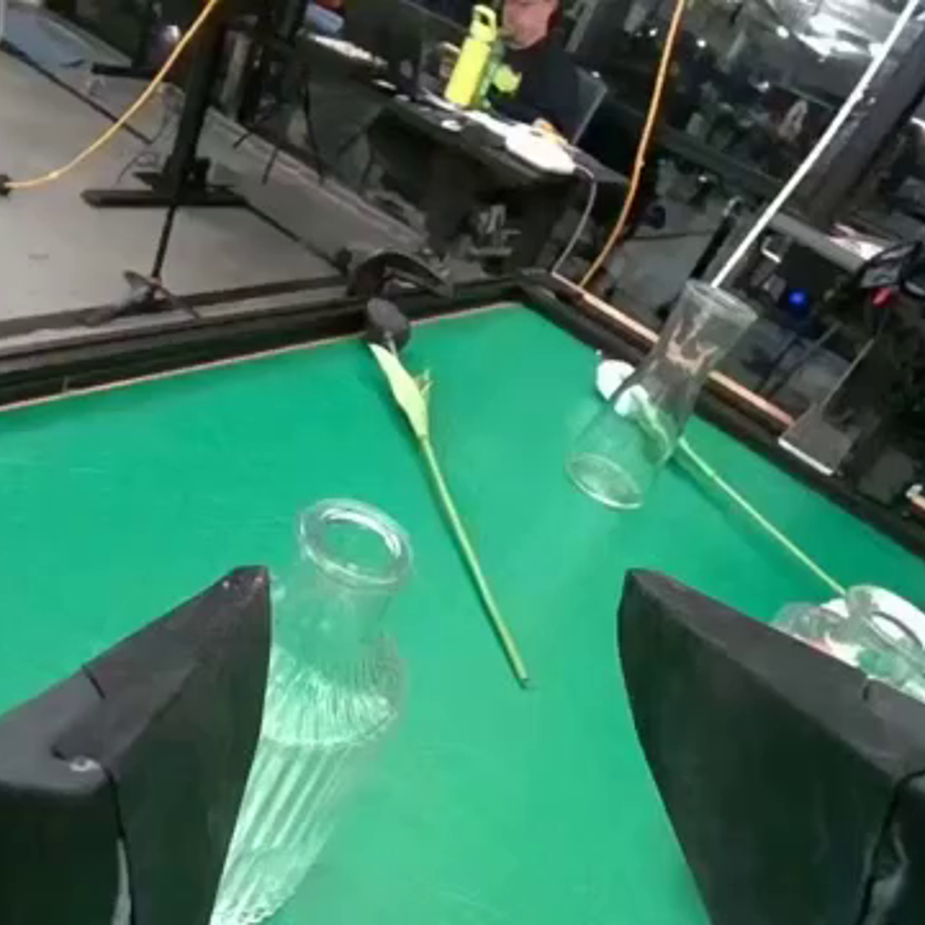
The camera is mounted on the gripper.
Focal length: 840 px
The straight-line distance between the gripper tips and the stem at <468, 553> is 32.7 cm.
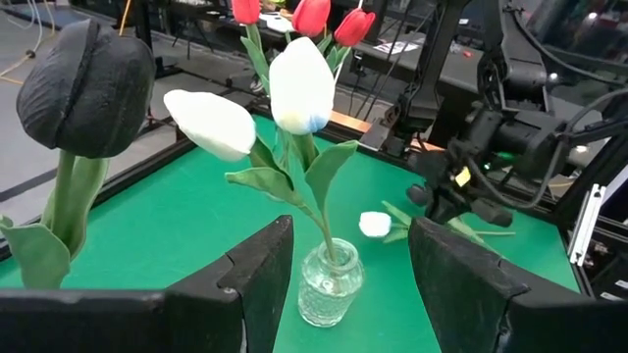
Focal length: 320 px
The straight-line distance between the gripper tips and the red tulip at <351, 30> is 30.0 cm.
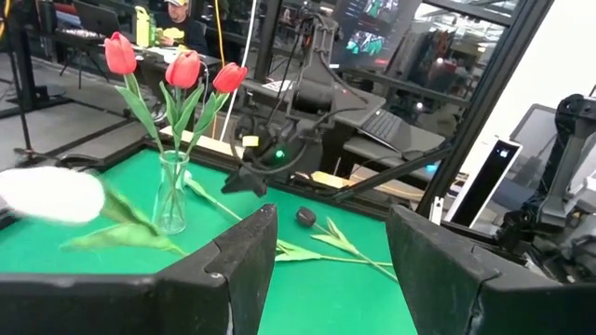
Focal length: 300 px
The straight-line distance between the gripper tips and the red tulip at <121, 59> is 36.6 cm.
